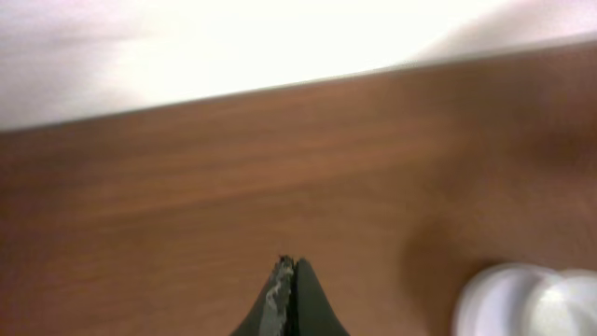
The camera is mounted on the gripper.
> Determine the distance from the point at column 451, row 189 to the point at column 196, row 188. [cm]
roughly 32.4 cm
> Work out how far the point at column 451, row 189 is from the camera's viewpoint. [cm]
Roughly 38.2 cm.
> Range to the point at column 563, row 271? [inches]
About 13.4 in.
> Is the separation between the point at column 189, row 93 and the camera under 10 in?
no
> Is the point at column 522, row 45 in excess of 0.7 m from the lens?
no
